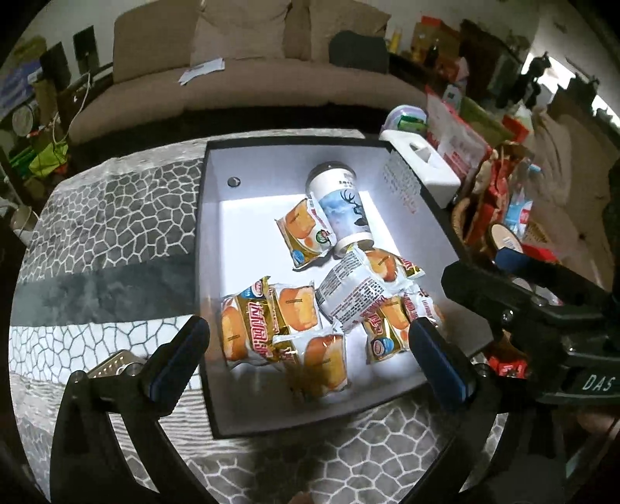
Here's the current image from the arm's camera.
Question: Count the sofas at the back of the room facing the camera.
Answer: There is one sofa at the back of the room.

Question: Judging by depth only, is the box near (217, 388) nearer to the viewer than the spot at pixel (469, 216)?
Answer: yes

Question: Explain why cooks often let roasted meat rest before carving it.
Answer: Resting helps the meat hold on to more of its juices when it is cut.

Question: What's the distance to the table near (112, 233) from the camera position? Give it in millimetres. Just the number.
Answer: 308

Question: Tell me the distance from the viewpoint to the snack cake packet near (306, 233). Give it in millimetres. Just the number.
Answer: 304

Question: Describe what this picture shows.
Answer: A gripper reaches toward an open box holding wrapped snacks and a patterned cup, on a surface with a stone-patterned cloth in a cluttered living room.

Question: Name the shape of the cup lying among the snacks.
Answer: Roughly cylindrical

